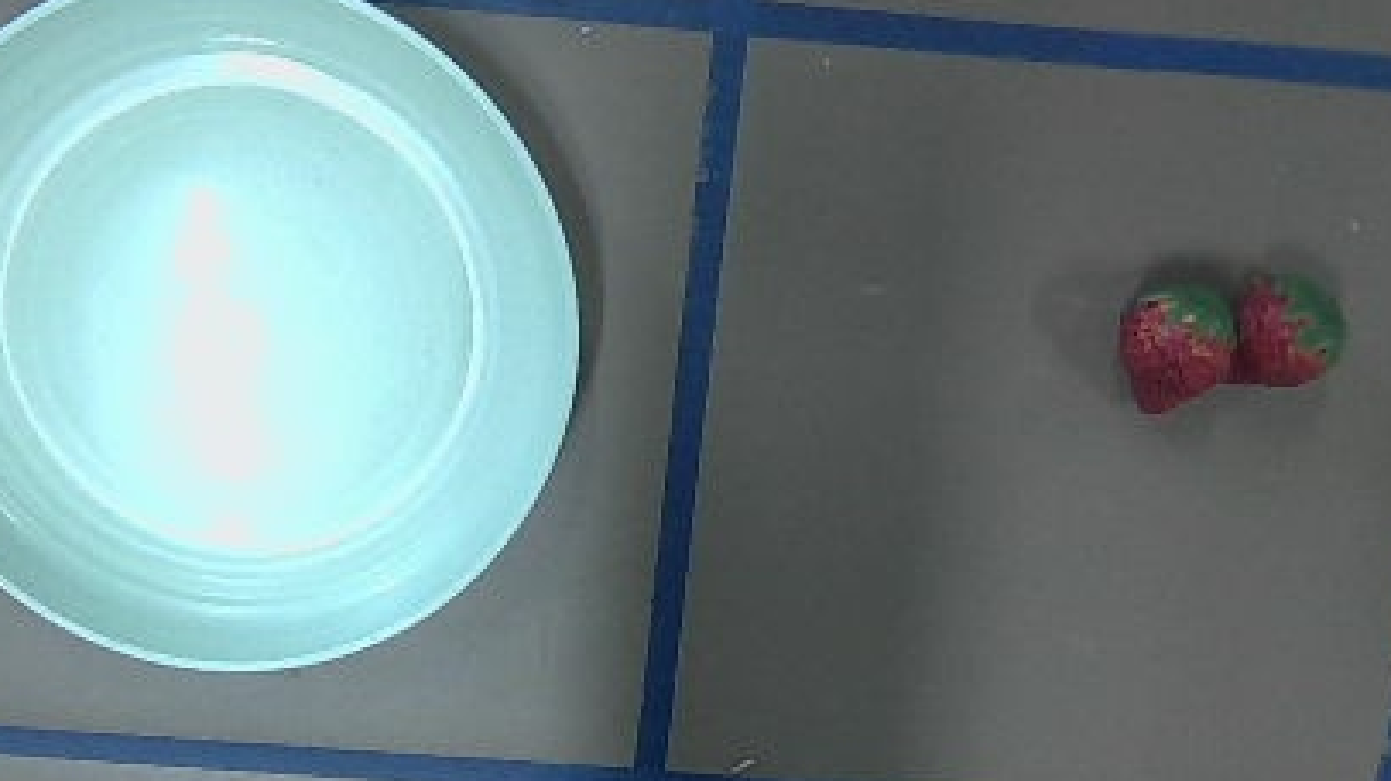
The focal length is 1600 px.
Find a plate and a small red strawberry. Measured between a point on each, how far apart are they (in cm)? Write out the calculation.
Plate: at (220, 306), depth ≈ 46.0 cm
Small red strawberry: at (1180, 327), depth ≈ 45.0 cm
Difference in the image plane ≈ 27.1 cm
Depth difference = 46.0 - 45.0 = 1.0 cm
Straight-line distance = √(difference in the image plane² + depth difference²) = √(27.1² + 1.0²) = 27.1 cm
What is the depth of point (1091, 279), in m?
0.471
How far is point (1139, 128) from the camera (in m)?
0.460
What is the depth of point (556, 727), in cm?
50.4
